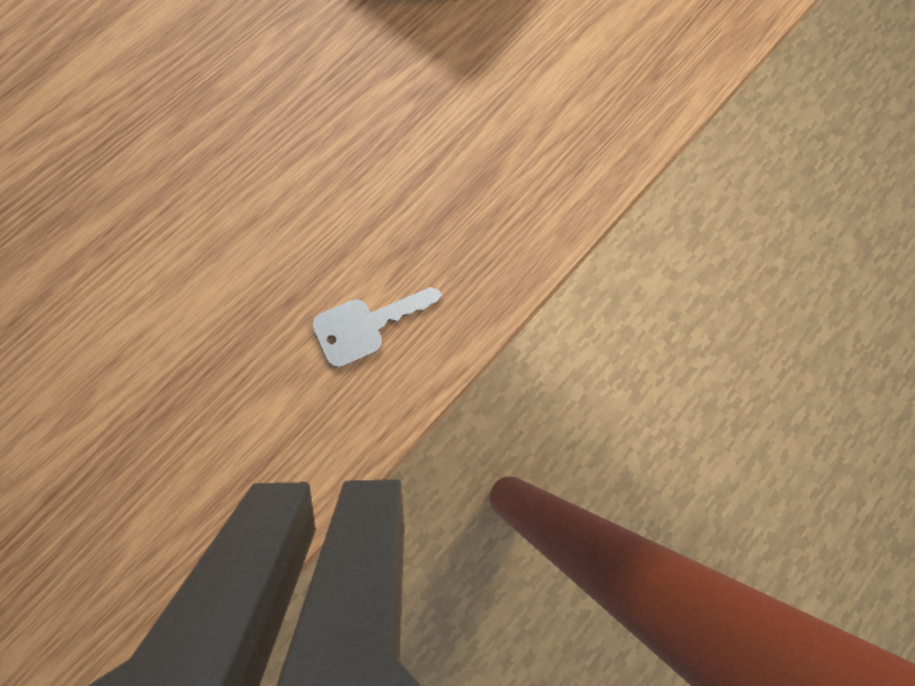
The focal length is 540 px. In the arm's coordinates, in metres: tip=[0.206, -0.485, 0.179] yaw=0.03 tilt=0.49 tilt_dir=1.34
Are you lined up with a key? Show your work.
Key: pixel (363, 326)
Where the gripper would land: (363, 454)
Error right in the picture ≈ 0.002 m
Error up in the picture ≈ 0.053 m
Picture right, in the arm's axes = (cos(yaw), sin(yaw)) = (cos(0.03), sin(0.03)) = (1.000, 0.030)
Picture up, in the arm's axes = (-sin(yaw), cos(yaw)) = (-0.030, 1.000)
Move = error right × picture right + error up × picture up = 0.002 × (1.000, 0.030) + 0.053 × (-0.030, 1.000) = (0.000, 0.053) m
Goal = tip + move = (0.206, -0.485) + (0.000, 0.053) = (0.206, -0.432) m
Length of the move = √(0.000² + 0.053²) = 0.053 m
Lined up (within 0.02 m)? 0.053 ≥ 0.02, so no
